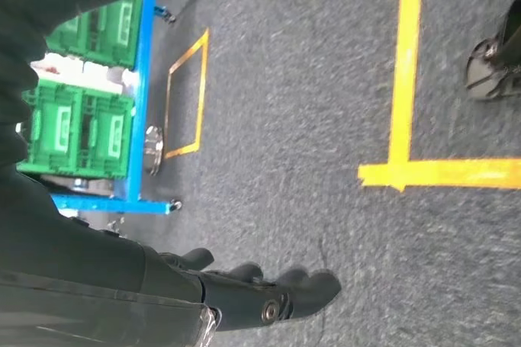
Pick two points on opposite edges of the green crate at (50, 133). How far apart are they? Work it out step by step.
Real span ≈ 27.2 cm
Edge pixels: (47, 173), (53, 83)
Apparent span = √((53 - 47)² + (173 - 83)²) = 90 px
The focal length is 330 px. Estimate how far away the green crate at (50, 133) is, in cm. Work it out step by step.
Depth = focal length × real span / apparent span = 330 × 27.2 / 90 = 99.7 cm
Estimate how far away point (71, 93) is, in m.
0.99
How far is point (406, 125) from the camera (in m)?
0.43
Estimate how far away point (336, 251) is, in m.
0.52
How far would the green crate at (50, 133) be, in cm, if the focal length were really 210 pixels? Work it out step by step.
Depth = focal length × real span / apparent span = 210 × 27.2 / 90 = 63.5 cm
